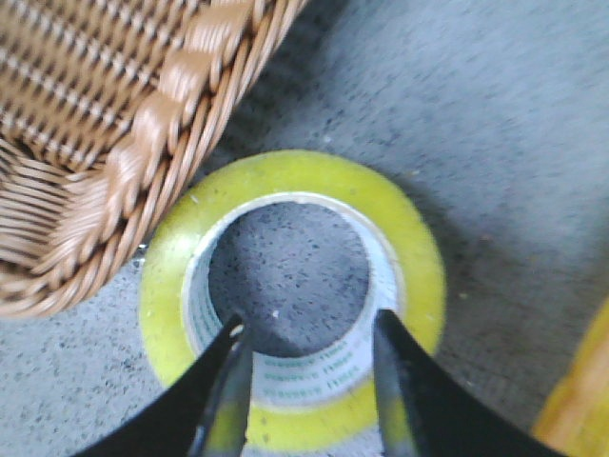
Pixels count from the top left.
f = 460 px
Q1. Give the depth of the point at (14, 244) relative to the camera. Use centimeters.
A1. 15.4 cm

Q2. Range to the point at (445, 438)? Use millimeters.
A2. 67 mm

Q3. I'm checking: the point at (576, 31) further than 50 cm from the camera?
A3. Nope

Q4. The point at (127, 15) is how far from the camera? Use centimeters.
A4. 19.1 cm

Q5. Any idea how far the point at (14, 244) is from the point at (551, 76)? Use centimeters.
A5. 23.1 cm

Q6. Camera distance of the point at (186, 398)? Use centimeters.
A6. 7.8 cm

